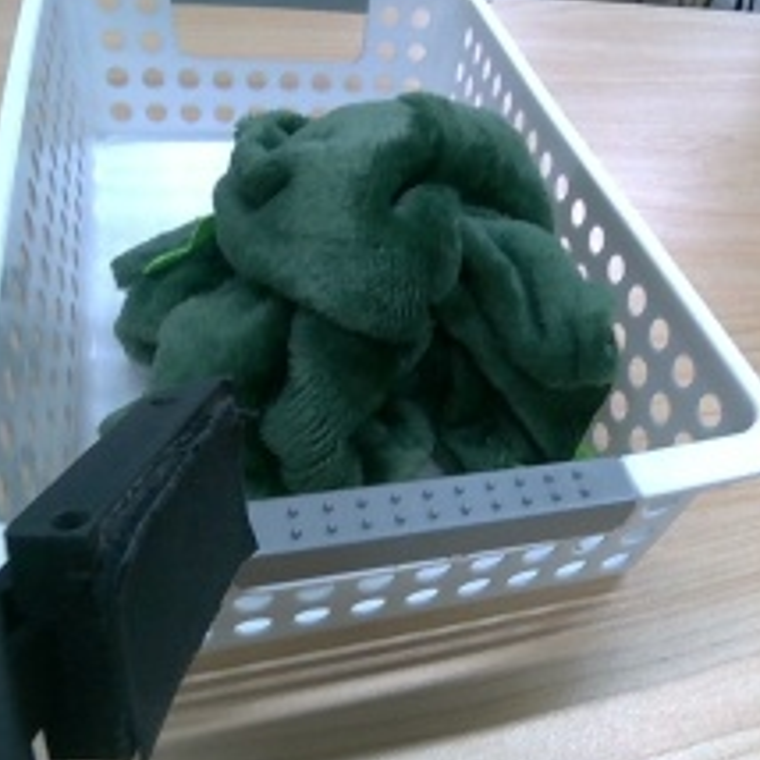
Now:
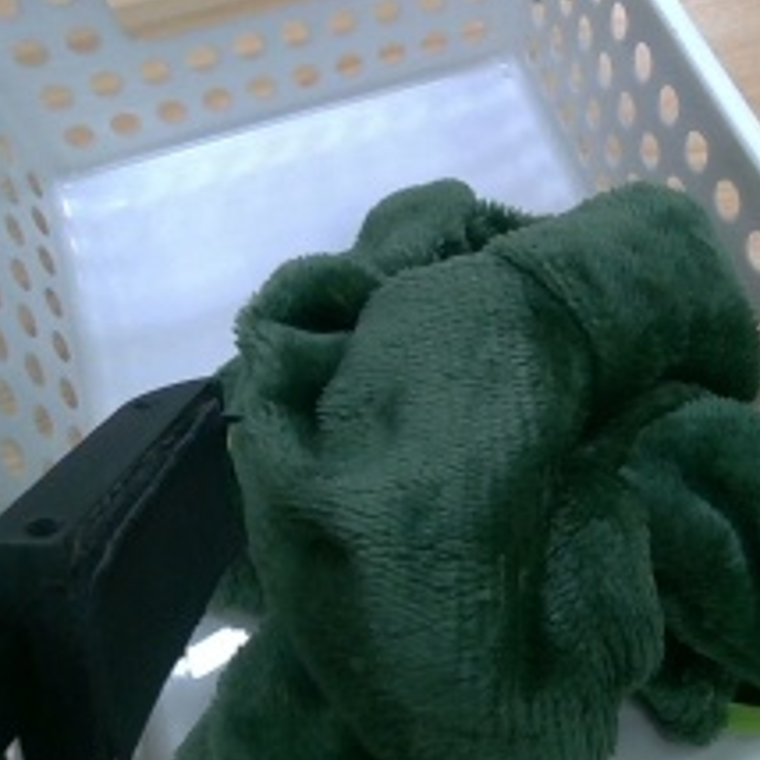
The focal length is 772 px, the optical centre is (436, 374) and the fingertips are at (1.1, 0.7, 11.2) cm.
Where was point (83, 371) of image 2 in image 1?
[88, 247]
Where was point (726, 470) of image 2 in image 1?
[516, 246]
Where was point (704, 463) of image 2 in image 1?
[505, 242]
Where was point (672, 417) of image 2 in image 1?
[491, 220]
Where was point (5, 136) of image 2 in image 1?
[77, 91]
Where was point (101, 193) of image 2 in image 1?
[123, 154]
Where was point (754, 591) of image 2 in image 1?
[527, 312]
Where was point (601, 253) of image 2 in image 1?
[460, 110]
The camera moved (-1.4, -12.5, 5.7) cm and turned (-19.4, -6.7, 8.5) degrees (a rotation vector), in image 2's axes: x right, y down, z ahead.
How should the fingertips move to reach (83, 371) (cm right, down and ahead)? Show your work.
Same point in image 1: (88, 247)
Lens distortion: small
Corrected for the turn = (88, 247) rotated by (19.4, 6.7, -8.5) degrees = (125, 19)
Parallax in y = 19 - 371 = -352 px
Pixels from centre = 19 - 374 = -355 px
Depth = (focal length × move down - pixels from centre × move ahead) / parallax = (772 × (-12.5) - (-355) × 5.7) / (-352) = (-9650 - (-2023.5)) / (-352) = -7626.5 / (-352) = 21.7 cm
Right of the camera = (x - centre x) × depth / focal length = (83 - 436) × 21.7 / 772 = -9.9 cm
Down from the camera = (y - centre y) × depth / focal length = (371 - 374) × 21.7 / 772 = -0.1 cm
Offset = (right, down, depth) - fingertips = (-9.9, -0.1, 21.7) - (1.1, 0.7, 11.2) = (-11.0, -0.8, 10.5) cm
If I closed now, would that point be between the fingertips? no
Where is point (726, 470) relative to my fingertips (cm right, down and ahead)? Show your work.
Same point in image 1: (516, 246)
Lens distortion: small
Corrected for the turn = (516, 246) rotated by (19.4, 6.7, -8.5) degrees = (582, -76)
Parallax in y = -76 - 470 = -546 px
Pixels from centre = -76 - 374 = -450 px
Depth = (focal length × move down - pixels from centre × move ahead) / parallax = (772 × (-12.5) - (-450) × 5.7) / (-546) = (-9650 - (-2565)) / (-546) = -7085 / (-546) = 13.0 cm
Right of the camera = (x - centre x) × depth / focal length = (726 - 436) × 13.0 / 772 = 4.9 cm
Down from the camera = (y - centre y) × depth / focal length = (470 - 374) × 13.0 / 772 = 1.6 cm
Offset = (right, down, depth) - fingertips = (4.9, 1.6, 13.0) - (1.1, 0.7, 11.2) = (3.8, 0.9, 1.8) cm
If I closed now, would that point be between the fingertips? maybe
